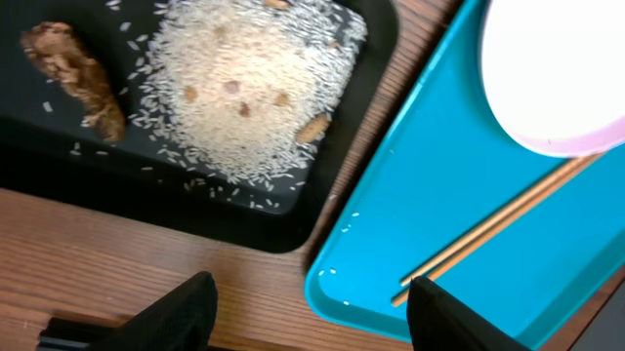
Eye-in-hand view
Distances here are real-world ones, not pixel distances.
the point at (193, 195) ↔ the point at (131, 130) distance ... 6.5 centimetres
farther target (the point at (264, 202), the point at (583, 300)) ... the point at (583, 300)
Euclidean the point at (481, 86)–the point at (501, 303) ... 25.0 centimetres
the point at (54, 79) range from camera ... 20.5 centimetres
real distance the point at (583, 300) to the point at (54, 79) ... 51.8 centimetres
depth at the point at (501, 303) ... 34.7 centimetres
the point at (193, 195) depth value ... 25.0 centimetres
